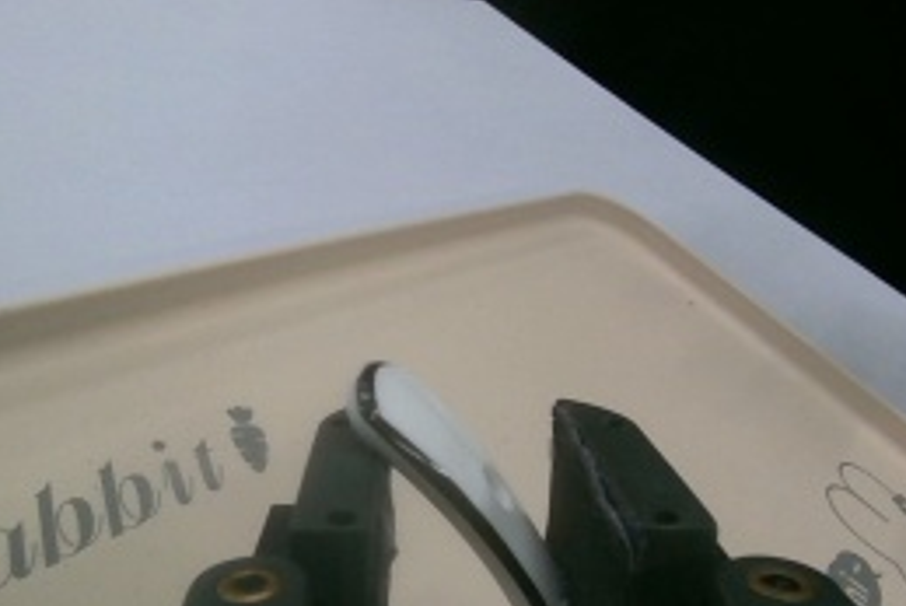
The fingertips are 61mm off the table.
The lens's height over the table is 135mm.
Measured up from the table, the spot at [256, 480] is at 0mm.
